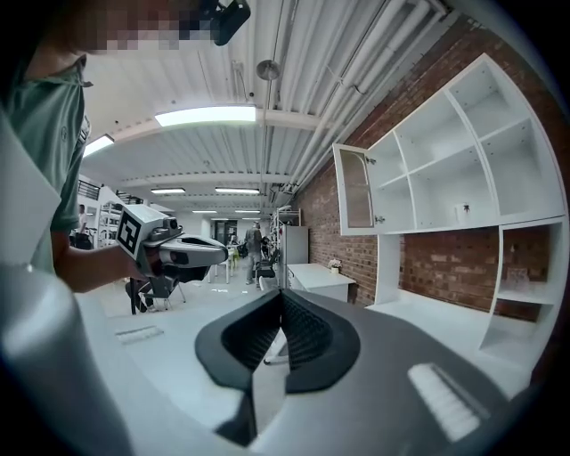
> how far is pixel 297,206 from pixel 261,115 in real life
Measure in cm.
291.3 cm
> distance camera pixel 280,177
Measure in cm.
347.8 cm
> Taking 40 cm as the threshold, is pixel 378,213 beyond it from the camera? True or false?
true
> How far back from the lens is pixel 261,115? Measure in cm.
137.5 cm
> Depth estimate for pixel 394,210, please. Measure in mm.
843 mm
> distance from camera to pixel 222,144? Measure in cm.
216.4 cm
